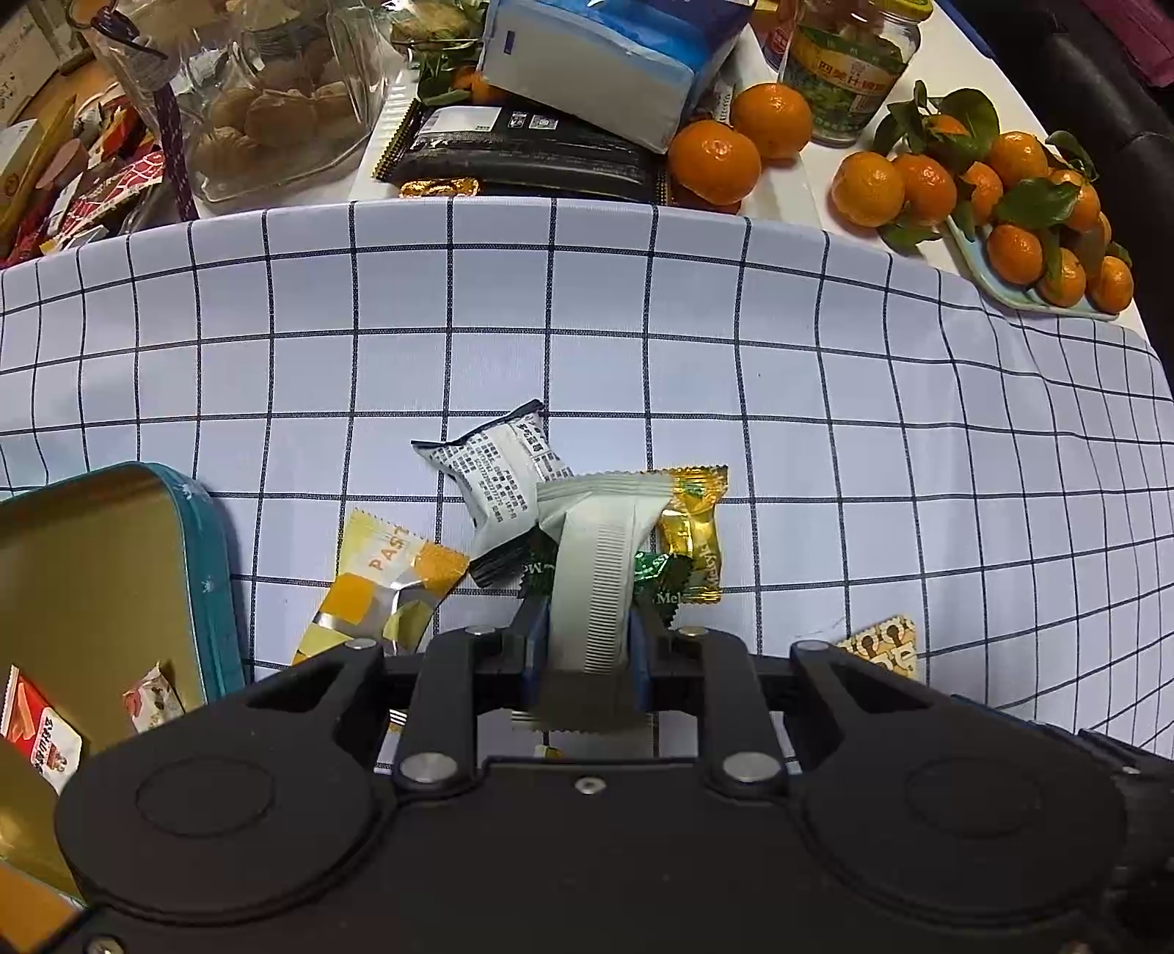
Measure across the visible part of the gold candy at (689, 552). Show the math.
Actual size ≈ 5.0 cm
Edges: (687, 601), (695, 466)
Size in the image = √((695 − 687)² + (601 − 466)²) = 135 px
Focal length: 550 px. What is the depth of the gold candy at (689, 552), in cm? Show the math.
Depth = focal length × actual size / size in the image = 550 × 5.0 / 135 = 20.4 cm
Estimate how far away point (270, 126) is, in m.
0.203
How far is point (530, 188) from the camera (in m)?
0.222
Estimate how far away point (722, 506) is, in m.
0.213
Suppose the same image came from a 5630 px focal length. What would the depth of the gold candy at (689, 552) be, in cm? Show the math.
Depth = focal length × actual size / size in the image = 5630 × 5.0 / 135 = 208.5 cm
